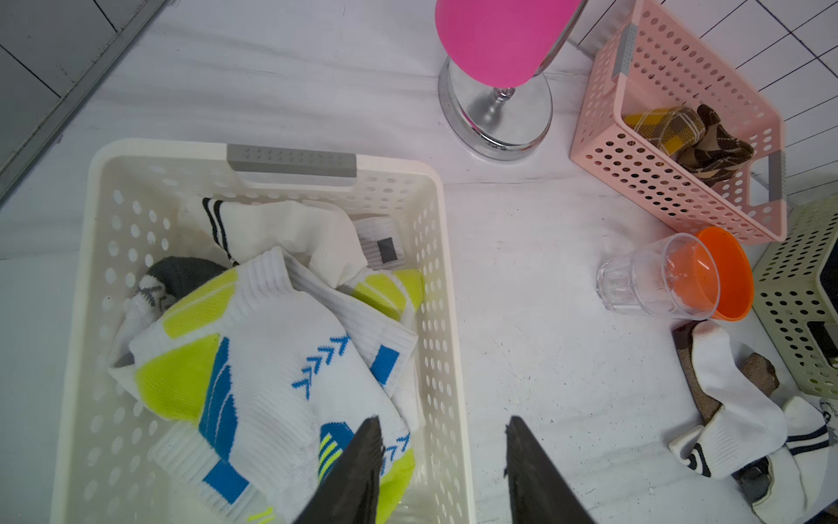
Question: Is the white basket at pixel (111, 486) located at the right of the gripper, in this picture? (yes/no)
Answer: No

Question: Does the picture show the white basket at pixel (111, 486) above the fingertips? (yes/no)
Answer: No.

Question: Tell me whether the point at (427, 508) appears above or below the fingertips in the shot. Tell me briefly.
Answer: The point at (427, 508) appears below the fingertips in the shot.

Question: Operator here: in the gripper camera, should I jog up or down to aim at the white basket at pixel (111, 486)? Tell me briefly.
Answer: Looks like down.

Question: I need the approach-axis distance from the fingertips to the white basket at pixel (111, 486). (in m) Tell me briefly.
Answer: Something like 0.027 meters.

